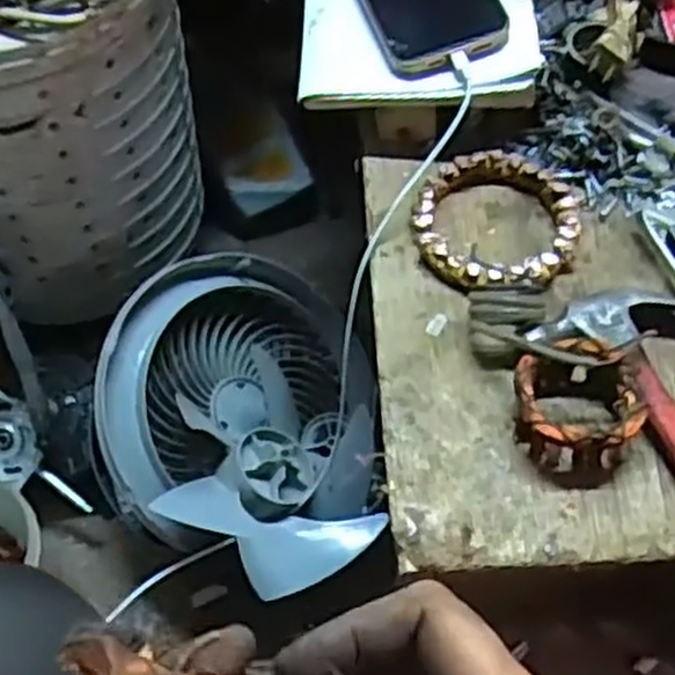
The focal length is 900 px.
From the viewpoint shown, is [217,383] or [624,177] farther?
[217,383]

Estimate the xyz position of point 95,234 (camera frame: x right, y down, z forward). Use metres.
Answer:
(-0.211, -0.089, 0.802)

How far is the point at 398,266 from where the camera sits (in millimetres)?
550

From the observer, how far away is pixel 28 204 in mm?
748

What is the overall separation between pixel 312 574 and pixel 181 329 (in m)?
0.22

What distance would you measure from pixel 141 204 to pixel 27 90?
171 millimetres

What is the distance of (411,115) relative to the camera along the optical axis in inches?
23.72

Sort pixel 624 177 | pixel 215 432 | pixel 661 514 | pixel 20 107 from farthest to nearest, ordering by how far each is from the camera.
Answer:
pixel 215 432 > pixel 20 107 > pixel 624 177 > pixel 661 514

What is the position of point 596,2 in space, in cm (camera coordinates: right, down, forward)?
(18.9, -24.2, 66.5)

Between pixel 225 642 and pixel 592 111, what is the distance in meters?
0.47

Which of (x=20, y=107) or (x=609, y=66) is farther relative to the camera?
(x=20, y=107)

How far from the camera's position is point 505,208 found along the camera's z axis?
0.58 m

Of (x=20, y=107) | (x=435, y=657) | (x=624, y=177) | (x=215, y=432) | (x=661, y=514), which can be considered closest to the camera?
(x=435, y=657)

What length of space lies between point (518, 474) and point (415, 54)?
10.91 inches

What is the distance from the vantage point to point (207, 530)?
66.0 centimetres

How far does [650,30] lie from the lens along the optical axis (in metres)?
0.63

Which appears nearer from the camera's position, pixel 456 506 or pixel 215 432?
pixel 456 506

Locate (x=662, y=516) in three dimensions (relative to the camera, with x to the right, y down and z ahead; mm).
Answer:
(170, 94, 458)

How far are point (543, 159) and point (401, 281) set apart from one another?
0.14 m

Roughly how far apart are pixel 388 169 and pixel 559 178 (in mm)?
110

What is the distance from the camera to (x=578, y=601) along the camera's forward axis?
2.379 ft

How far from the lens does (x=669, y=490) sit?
46.6cm

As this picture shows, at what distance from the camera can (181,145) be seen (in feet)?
2.70
